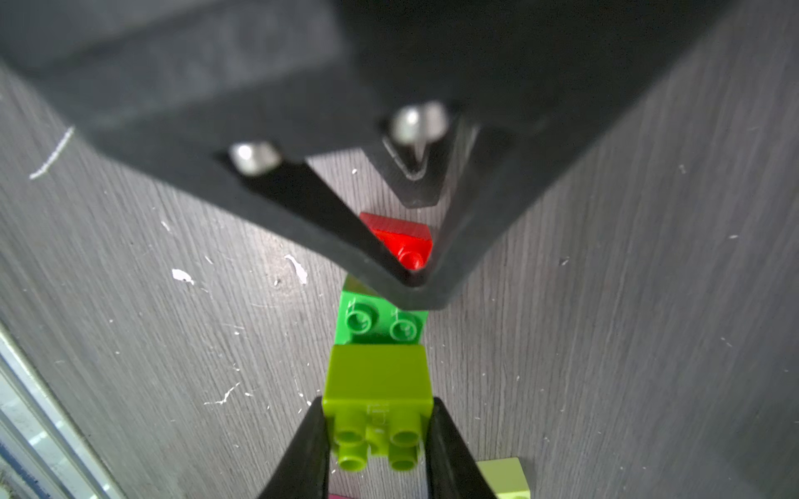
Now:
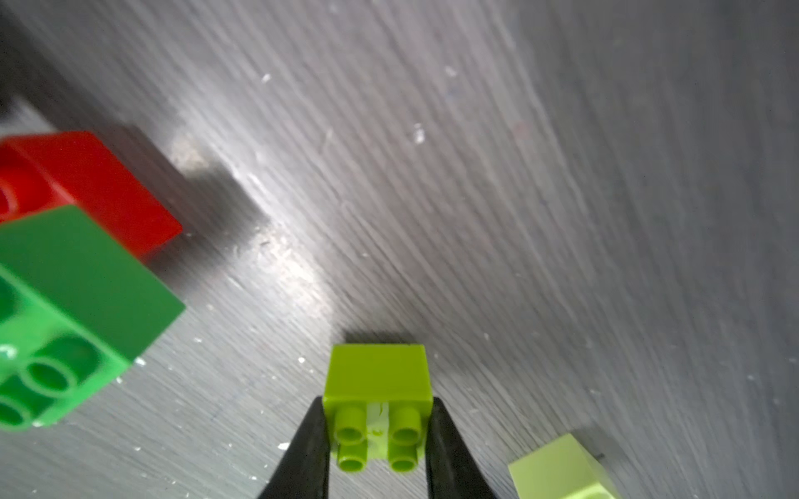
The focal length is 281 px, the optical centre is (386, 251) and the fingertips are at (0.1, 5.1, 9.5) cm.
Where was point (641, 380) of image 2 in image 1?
[573, 443]
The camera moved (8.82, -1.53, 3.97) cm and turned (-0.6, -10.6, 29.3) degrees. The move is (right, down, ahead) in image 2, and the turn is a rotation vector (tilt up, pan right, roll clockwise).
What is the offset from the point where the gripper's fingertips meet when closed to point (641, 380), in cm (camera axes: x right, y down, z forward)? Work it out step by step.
Same point in image 1: (573, 443)
Lens distortion: small, but non-square pixels can throw off triangulation
Estimated depth ≈ 10.9 cm
Right of the camera ≈ 10.0 cm
Down from the camera ≈ 4.7 cm
From the fingertips = (right, down, depth) - fingertips = (10.0, 4.7, 10.9) - (0.1, 5.1, 9.5) = (9.9, -0.4, 1.4) cm
Would the fingertips close on that exact spot? no
